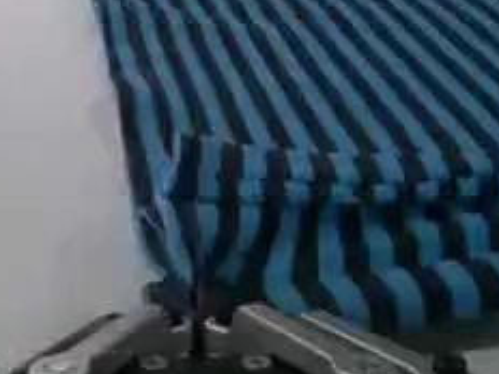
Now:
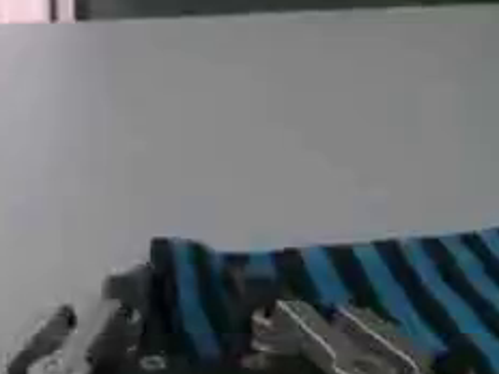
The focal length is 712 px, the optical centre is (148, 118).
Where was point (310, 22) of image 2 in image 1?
out of view
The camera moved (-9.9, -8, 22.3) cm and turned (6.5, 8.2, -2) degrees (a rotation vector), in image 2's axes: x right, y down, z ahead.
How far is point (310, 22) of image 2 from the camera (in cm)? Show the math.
In image 1: out of view, so can't triangulate
Depth by eye ≈ 43.7 cm
